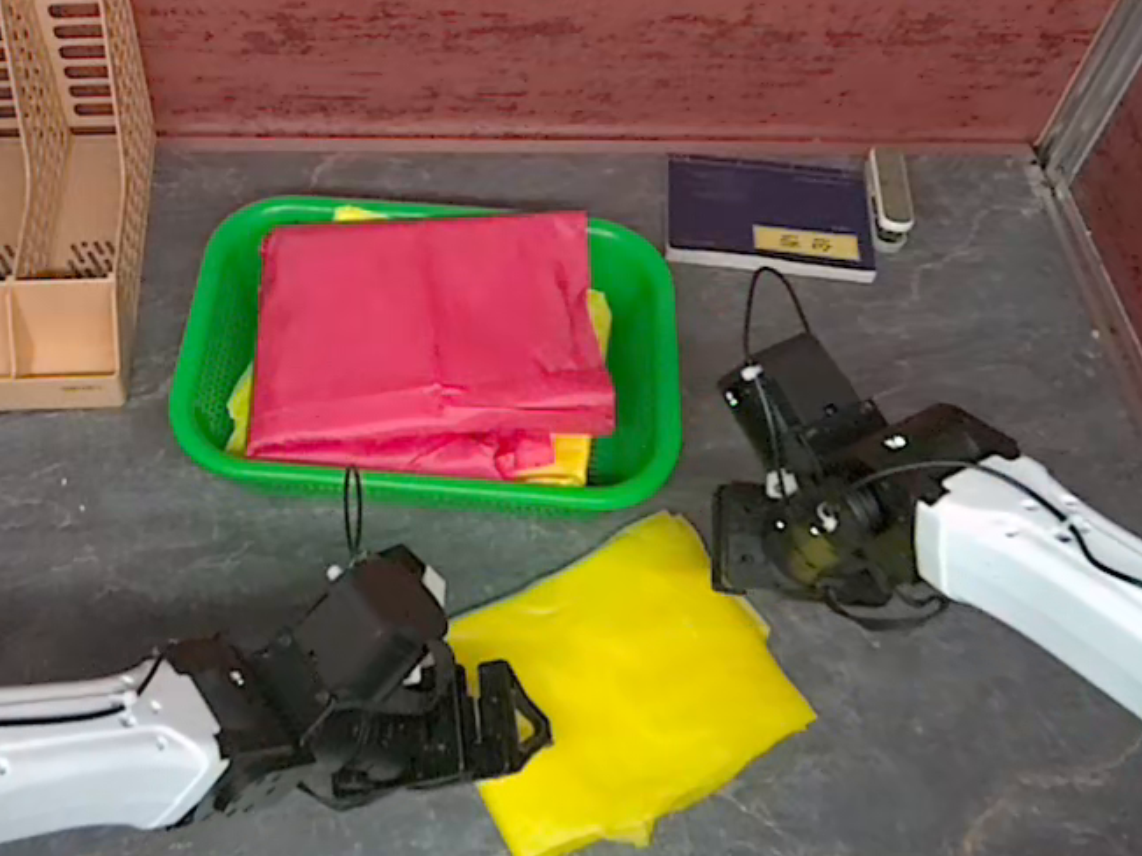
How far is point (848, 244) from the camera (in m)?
1.148
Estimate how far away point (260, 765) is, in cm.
62.1
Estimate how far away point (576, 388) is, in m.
0.931
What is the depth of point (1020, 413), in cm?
104.8
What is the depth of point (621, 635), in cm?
90.9
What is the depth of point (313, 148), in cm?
125.5
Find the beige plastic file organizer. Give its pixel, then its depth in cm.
(32, 172), 117.9 cm
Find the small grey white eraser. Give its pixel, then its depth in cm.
(885, 230), 114.3 cm
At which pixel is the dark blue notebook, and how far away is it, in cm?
(755, 218), 116.7 cm
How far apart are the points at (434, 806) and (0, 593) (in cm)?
35.0
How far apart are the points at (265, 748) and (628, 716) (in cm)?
35.0
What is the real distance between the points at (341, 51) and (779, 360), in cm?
60.1
